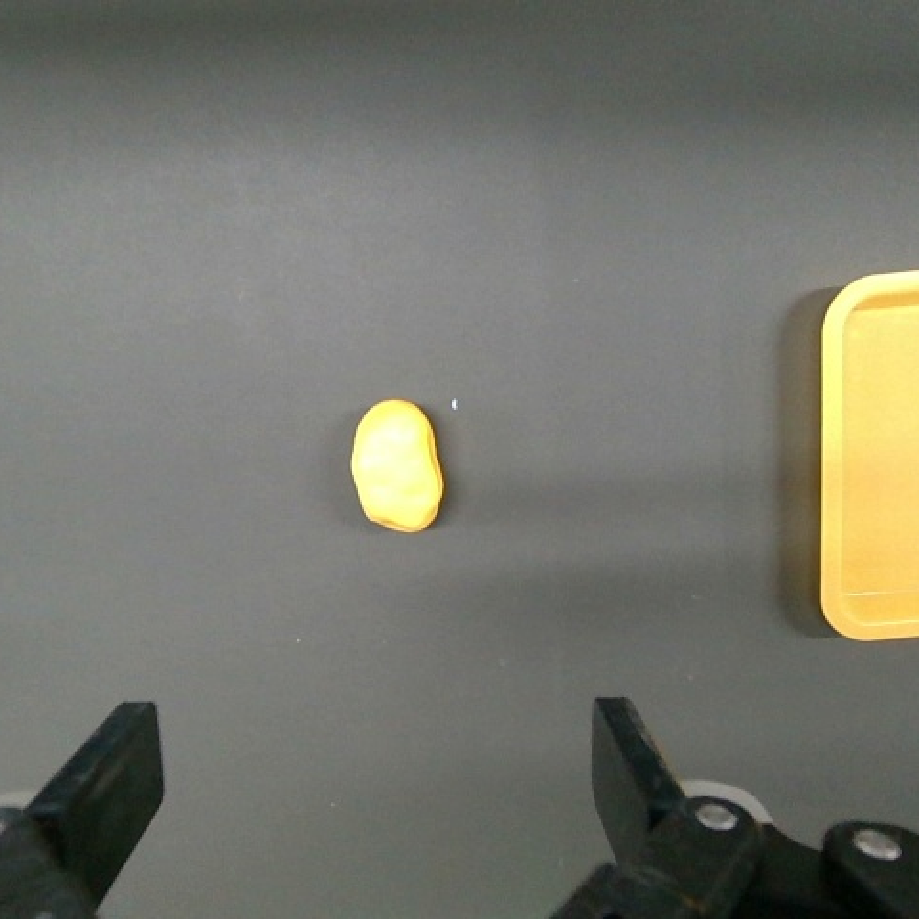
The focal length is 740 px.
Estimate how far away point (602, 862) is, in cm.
61.2
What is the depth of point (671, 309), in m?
0.531
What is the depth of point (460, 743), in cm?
59.4
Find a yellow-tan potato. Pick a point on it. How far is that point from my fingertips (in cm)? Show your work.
Where the fingertips would meet: at (378, 748), depth ~ 16.4 cm
Yellow-tan potato: at (397, 466), depth ~ 51.3 cm
Ahead = object depth - fingertip depth = 51.3 - 16.4 = 34.9 cm
Right of the fingertips ~ -0.9 cm
Down from the fingertips ~ -6.3 cm
Distance = sqrt(ahead**2 + right**2 + down**2) = sqrt(34.9**2 + (-0.9)**2 + (-6.3)**2) = 35.5 cm
